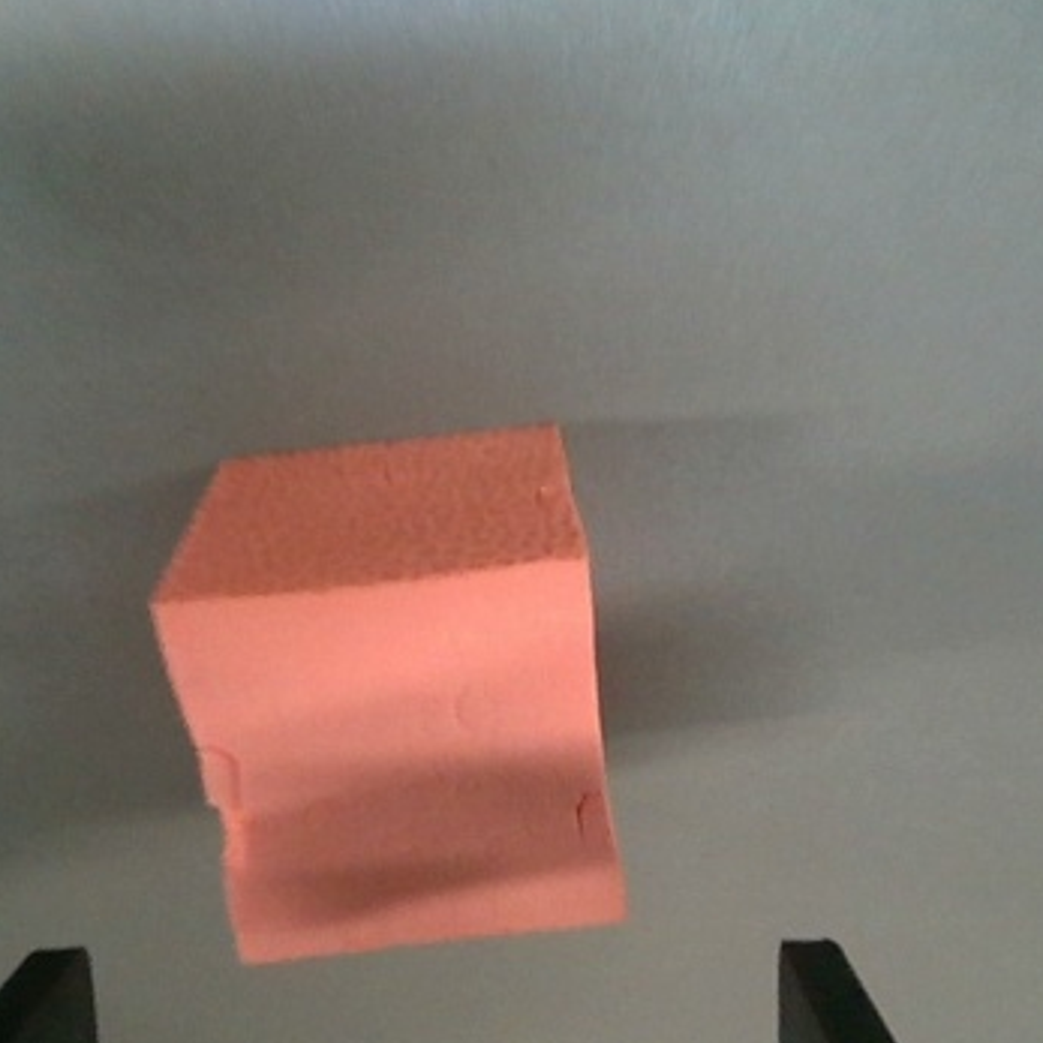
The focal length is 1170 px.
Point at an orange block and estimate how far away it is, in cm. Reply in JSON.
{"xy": [371, 608], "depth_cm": 16.3}
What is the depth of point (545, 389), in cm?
20.5
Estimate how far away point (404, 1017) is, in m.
0.262
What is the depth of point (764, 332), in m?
0.203
